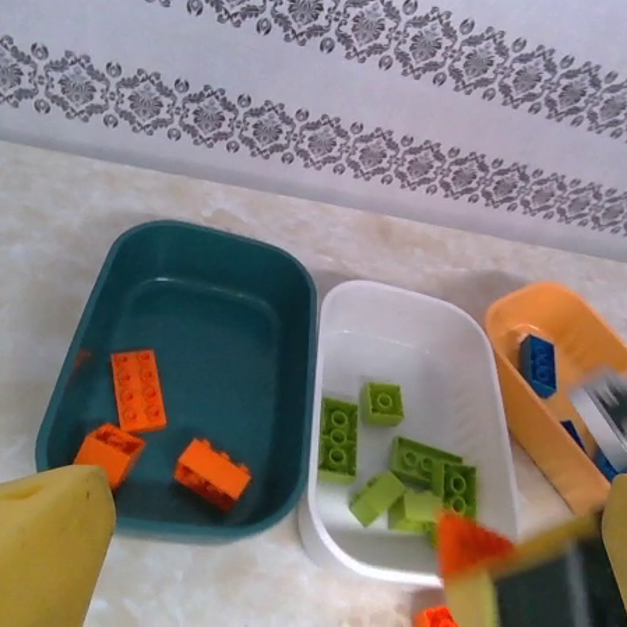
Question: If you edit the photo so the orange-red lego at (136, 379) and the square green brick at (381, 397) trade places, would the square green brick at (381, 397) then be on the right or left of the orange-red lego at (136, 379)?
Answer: left

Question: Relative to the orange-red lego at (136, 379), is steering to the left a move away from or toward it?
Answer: toward

